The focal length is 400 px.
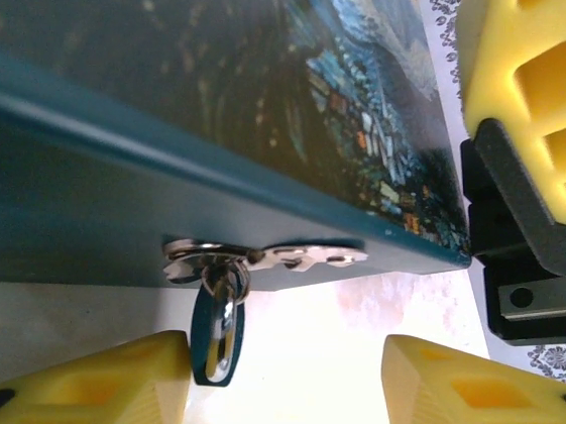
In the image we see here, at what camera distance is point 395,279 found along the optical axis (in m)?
0.28

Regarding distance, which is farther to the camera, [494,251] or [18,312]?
[494,251]

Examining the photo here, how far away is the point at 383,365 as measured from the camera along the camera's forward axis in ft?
0.31

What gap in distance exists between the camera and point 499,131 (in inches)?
2.75

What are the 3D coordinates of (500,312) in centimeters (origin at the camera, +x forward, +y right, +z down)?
(11.4, 6.3, 2.9)

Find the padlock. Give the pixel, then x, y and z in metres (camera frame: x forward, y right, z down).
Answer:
(215,333), at (0.079, -0.013, 0.024)

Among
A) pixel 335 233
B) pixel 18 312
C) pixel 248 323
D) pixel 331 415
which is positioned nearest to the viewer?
pixel 335 233

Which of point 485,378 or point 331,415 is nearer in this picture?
point 485,378

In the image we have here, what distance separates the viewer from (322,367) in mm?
175

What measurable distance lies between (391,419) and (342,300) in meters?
0.12

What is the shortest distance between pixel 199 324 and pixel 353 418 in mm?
138

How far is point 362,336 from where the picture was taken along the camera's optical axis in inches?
8.50

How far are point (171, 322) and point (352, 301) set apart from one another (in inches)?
4.85

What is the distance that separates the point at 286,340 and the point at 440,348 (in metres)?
0.09

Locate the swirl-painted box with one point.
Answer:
[269,93]

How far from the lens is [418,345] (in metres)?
0.08

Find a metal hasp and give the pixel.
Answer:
(269, 256)

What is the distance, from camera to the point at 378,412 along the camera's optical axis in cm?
21.0

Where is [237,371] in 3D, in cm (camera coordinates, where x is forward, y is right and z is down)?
(13.2, -1.5, 5.3)

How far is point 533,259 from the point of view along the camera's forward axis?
0.12 metres
